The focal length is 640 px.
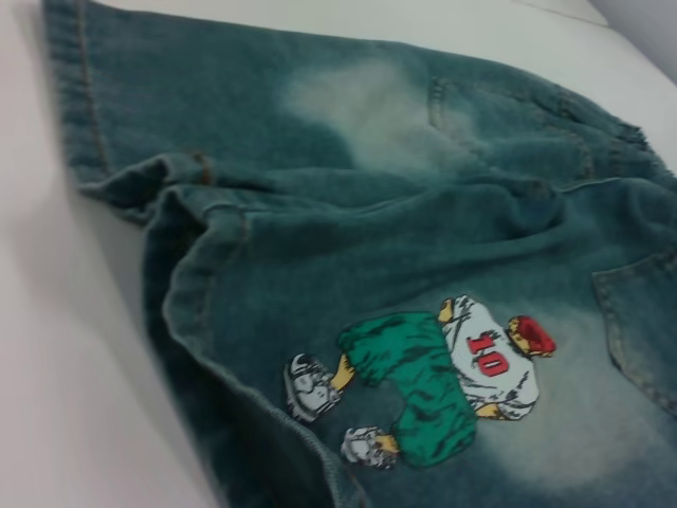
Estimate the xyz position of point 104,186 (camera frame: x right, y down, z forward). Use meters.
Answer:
(-0.078, -0.025, 0.222)

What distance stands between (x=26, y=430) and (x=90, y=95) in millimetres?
154

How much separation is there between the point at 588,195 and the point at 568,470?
0.708 feet

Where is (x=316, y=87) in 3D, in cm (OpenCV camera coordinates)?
(-0.9, -9.9, 37.3)

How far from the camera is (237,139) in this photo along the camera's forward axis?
12.08 inches

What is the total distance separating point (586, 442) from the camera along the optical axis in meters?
0.284

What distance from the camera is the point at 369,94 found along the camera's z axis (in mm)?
398

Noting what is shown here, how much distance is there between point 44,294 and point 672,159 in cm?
60.8

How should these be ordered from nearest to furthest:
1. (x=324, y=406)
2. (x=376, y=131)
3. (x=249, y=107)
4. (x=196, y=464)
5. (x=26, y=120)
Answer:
(x=196, y=464) < (x=324, y=406) < (x=26, y=120) < (x=249, y=107) < (x=376, y=131)

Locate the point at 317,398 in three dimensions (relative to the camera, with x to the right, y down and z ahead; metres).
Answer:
(-0.005, 0.048, 0.219)

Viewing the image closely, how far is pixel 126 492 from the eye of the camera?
178 millimetres

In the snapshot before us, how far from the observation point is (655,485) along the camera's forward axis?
287 mm

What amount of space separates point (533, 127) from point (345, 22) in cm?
15.9

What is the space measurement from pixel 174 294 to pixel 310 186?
0.273 feet

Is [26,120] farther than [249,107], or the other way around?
[249,107]

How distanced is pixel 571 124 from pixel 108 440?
43.9 cm

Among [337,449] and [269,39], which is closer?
[337,449]

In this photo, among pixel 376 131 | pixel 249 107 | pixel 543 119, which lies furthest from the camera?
pixel 543 119

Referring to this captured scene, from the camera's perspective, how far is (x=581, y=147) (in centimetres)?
47.6

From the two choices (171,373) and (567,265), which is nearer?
(171,373)

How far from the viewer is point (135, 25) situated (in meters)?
0.323

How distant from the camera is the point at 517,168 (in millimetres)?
430

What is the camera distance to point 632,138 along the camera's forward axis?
55.6cm
